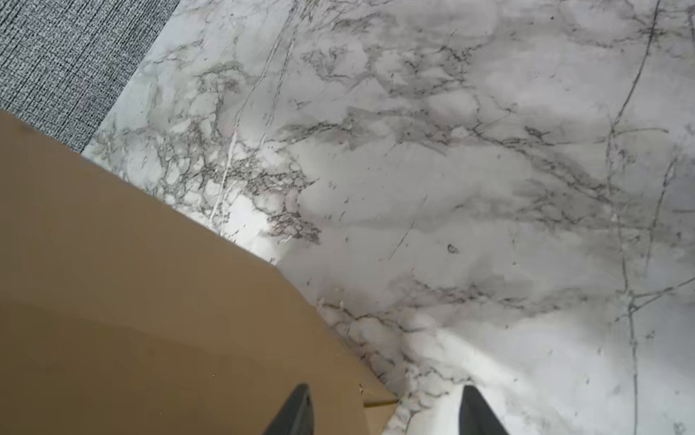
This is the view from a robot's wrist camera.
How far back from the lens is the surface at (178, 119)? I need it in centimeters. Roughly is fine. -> 50 centimetres
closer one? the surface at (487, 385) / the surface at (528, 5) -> The surface at (487, 385)
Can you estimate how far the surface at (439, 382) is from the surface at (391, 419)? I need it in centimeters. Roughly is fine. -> 4 centimetres
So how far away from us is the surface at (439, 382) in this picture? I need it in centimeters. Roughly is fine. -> 21 centimetres
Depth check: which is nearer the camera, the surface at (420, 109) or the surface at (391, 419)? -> The surface at (391, 419)
